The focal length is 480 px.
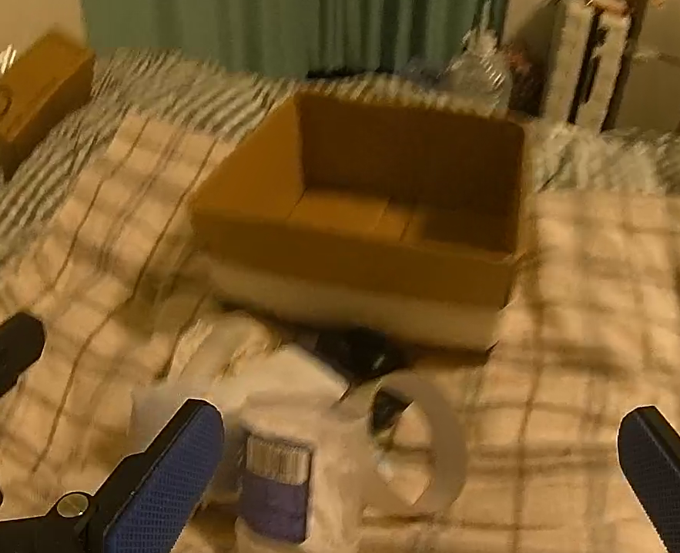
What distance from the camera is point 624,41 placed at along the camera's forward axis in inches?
59.19

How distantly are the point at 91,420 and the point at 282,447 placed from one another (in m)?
0.210

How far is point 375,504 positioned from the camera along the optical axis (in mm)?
237

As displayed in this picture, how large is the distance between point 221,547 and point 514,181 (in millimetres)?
368

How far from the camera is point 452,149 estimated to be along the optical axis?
407mm

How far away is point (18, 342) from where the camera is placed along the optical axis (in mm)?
132

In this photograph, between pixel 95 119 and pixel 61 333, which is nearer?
pixel 61 333

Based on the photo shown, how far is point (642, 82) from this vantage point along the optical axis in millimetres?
1537

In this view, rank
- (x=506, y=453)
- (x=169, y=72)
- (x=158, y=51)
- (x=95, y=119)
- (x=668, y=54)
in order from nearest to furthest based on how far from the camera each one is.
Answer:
(x=506, y=453)
(x=95, y=119)
(x=169, y=72)
(x=158, y=51)
(x=668, y=54)

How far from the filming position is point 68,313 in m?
0.378

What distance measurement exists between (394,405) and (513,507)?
0.100 meters

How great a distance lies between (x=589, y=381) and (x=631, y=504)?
10.4 cm

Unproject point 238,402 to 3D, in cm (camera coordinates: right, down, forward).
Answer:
(-5.6, 6.7, 24.7)

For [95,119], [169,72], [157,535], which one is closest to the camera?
[157,535]

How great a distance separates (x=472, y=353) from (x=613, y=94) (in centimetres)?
188.3

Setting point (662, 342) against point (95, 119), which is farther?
point (95, 119)

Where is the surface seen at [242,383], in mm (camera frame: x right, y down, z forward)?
(-56, 60, 259)

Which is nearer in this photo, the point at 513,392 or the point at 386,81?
the point at 513,392

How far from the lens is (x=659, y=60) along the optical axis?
57.19 inches

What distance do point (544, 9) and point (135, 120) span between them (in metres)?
2.050

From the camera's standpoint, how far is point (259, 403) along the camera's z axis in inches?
8.78

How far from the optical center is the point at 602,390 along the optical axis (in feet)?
0.952

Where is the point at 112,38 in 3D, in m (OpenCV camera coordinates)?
(-0.555, -0.538, 0.922)
